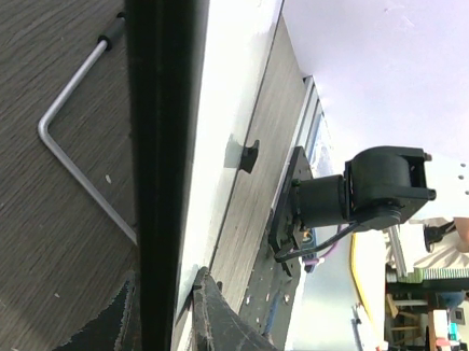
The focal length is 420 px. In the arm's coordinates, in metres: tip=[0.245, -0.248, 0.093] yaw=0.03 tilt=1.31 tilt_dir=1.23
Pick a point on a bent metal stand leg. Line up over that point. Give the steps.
Bent metal stand leg: at (108, 39)
Where the gripper would land: (16, 295)
Error right in the image ~ 0.048 m
Error up in the image ~ 0.170 m
Image right, in the arm's axes = (cos(yaw), sin(yaw)) = (cos(0.03), sin(0.03)) = (1.000, 0.030)
Image up, in the arm's axes = (-sin(yaw), cos(yaw)) = (-0.030, 1.000)
Move = error right * image right + error up * image up = 0.048 * (1.000, 0.030) + 0.170 * (-0.030, 1.000) = (0.043, 0.171) m
Target = tip + move = (0.245, -0.248) + (0.043, 0.171) = (0.288, -0.077) m
Length of the move = sqrt(0.043**2 + 0.171**2) = 0.176 m
Lined up before moving (within 0.02 m)? 0.176 >= 0.02, so no
